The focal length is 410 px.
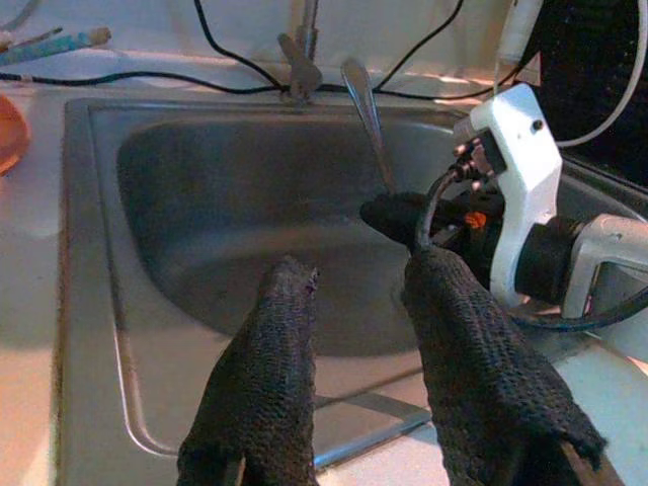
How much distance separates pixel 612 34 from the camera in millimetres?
445

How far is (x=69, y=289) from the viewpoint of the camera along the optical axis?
179 millimetres

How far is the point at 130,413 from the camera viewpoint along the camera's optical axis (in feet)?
0.438

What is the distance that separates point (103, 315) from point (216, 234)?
0.301 m

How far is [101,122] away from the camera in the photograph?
1.141 ft

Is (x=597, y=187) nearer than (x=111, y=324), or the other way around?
(x=111, y=324)

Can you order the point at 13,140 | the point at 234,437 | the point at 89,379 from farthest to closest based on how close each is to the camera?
1. the point at 13,140
2. the point at 89,379
3. the point at 234,437

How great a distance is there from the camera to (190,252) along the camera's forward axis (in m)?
0.443

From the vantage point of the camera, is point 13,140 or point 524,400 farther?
point 13,140

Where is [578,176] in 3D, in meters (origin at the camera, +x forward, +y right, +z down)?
(0.446, 0.277, -0.077)

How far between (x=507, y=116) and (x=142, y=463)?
0.646 feet

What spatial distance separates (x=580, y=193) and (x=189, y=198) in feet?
1.350

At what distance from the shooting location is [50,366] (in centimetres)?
14.6

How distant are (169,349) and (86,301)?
47 mm

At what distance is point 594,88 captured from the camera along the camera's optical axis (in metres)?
0.468

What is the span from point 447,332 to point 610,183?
1.516ft

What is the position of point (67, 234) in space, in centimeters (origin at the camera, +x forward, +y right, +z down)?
(21.3, -13.6, -0.6)

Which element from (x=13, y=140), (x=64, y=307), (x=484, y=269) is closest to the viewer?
(x=64, y=307)

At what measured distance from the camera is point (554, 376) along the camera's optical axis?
62mm

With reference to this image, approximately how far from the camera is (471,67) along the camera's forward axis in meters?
0.653

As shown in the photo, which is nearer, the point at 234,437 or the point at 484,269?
the point at 234,437

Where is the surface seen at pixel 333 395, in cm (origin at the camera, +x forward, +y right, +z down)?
(15.4, 0.3, 5.6)

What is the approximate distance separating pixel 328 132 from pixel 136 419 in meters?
0.410
